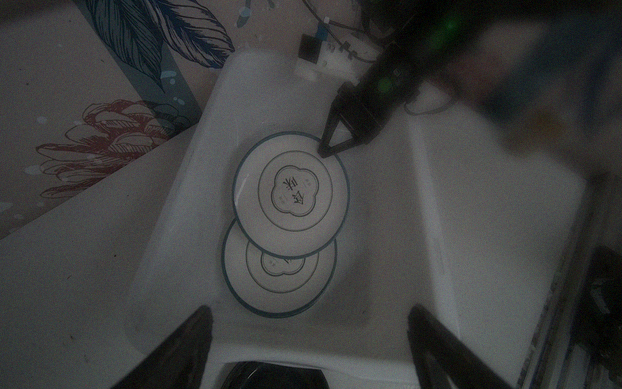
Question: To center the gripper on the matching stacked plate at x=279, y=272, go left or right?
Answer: left

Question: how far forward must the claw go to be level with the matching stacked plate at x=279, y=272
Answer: approx. 0.190 meters

